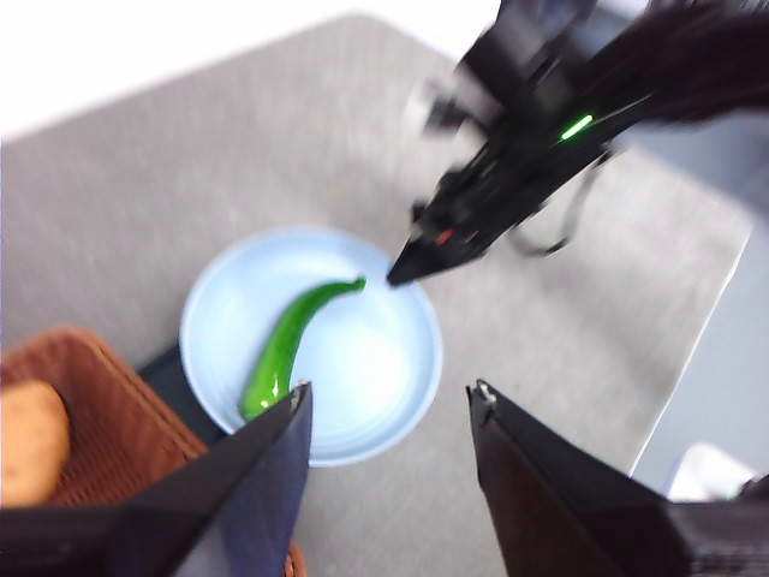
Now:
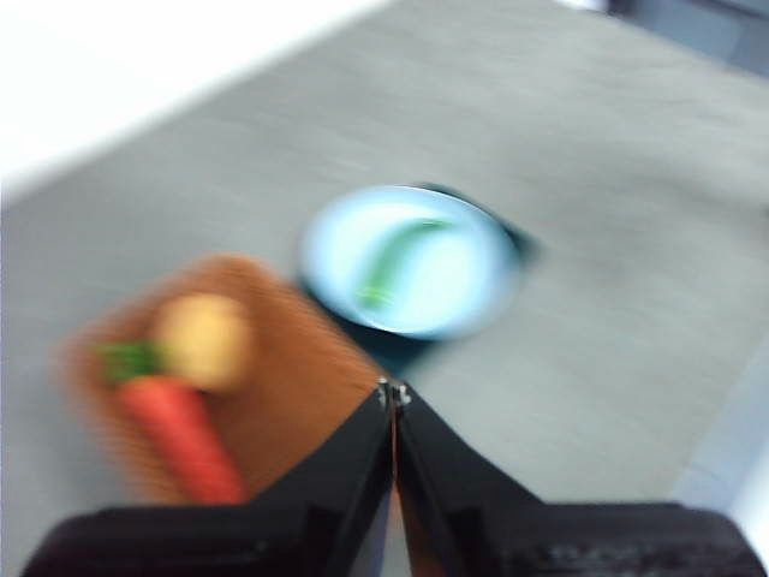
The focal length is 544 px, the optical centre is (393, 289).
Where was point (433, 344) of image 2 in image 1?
hidden
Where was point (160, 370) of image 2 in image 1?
out of view
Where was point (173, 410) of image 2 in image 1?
out of view
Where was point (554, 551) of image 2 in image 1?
on the gripper
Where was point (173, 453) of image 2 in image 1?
out of view
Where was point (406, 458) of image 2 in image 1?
on the gripper
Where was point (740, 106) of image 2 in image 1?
[604, 172]
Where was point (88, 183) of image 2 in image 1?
out of view
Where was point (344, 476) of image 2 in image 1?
on the gripper
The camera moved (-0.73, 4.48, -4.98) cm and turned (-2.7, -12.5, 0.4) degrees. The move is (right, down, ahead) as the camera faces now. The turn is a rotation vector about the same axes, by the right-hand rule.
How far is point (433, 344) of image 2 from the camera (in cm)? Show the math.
Same point in image 1: hidden, so can't triangulate
Estimated depth ≈ 54.6 cm
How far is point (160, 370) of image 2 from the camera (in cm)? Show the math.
Same point in image 1: out of view, so can't triangulate
Estimated depth ≈ 48.5 cm
